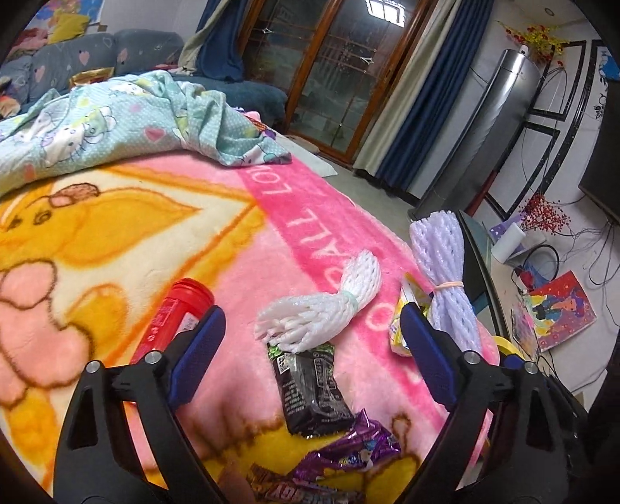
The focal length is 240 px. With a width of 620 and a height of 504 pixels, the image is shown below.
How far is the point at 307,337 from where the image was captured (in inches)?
5.44

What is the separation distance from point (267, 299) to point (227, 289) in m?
0.034

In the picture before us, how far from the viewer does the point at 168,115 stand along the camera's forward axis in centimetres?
28.8

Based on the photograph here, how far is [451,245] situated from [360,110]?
7.643ft

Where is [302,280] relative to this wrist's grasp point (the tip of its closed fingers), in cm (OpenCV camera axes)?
(-0.7, -0.3, 9.5)

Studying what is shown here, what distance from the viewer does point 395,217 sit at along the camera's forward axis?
181.2cm

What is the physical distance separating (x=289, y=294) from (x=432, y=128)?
2071mm

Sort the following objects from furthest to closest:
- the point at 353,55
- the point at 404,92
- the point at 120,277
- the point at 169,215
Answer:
1. the point at 353,55
2. the point at 404,92
3. the point at 169,215
4. the point at 120,277

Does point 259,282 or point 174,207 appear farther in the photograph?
point 174,207

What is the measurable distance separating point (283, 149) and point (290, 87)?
7.278 ft

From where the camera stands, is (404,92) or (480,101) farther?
(404,92)

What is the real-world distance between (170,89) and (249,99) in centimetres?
142.4

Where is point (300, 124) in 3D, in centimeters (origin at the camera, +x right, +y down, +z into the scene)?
(-10.0, -132.2, 233.9)

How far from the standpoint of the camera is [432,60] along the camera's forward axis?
1277mm

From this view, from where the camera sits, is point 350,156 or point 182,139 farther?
point 350,156

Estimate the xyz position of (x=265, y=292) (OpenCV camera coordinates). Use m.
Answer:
(-0.038, 0.039, 0.199)

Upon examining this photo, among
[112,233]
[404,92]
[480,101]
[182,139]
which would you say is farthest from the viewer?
[404,92]

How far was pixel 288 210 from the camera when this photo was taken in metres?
0.301

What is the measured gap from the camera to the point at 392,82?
1.746m

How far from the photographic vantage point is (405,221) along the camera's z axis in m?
1.829

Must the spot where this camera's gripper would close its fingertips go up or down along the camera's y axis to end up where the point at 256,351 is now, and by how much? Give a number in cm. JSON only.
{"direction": "down", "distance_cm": 4.0}

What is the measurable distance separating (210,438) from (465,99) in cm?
239.8

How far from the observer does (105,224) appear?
174mm

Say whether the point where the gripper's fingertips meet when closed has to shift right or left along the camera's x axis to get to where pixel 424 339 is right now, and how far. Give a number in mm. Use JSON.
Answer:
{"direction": "right", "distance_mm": 48}

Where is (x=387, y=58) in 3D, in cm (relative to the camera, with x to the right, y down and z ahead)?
(74.5, -181.0, 167.2)

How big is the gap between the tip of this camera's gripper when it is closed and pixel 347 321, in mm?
50

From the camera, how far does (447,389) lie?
6.1 cm
